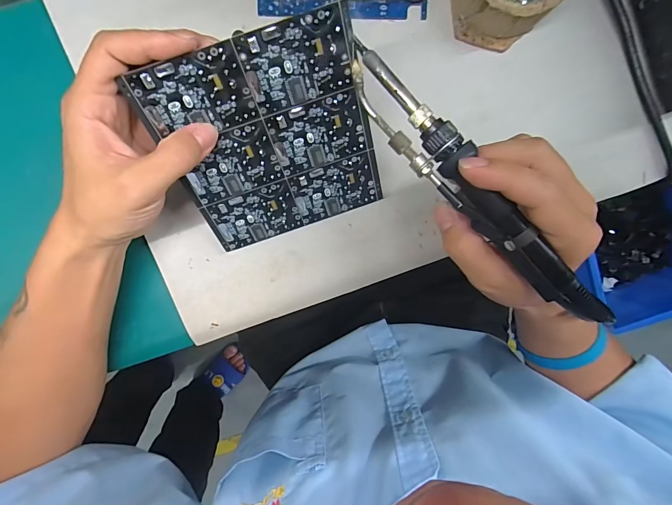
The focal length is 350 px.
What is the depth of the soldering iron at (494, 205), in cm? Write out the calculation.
Opposite edges: (352, 67), (612, 324)
Physical size parallel to the image plane ≈ 21.0 cm
Size in the image = √((612 − 352)² + (324 − 67)²) = 366 px
Distance = focal length × physical size / size in the image = 350 × 21.0 / 366 = 20.1 cm
